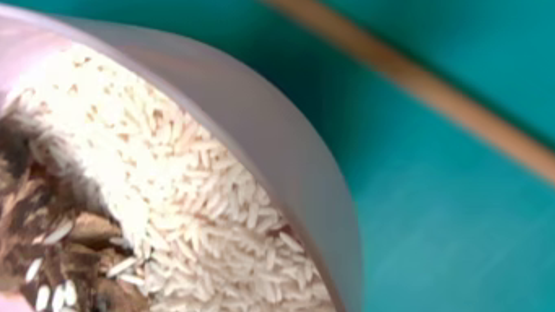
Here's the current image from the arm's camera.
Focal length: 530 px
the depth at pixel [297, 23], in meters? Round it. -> 0.14 m
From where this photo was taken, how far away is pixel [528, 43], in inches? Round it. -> 5 in
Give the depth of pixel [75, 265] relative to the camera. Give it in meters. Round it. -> 0.16 m
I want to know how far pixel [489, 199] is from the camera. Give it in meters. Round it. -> 0.15 m
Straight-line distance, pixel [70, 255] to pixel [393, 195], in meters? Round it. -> 0.09 m
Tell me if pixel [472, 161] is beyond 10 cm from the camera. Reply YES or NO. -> YES
